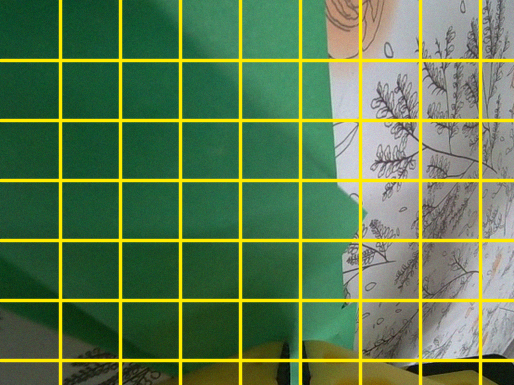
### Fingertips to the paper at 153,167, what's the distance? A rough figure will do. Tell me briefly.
6 cm away.

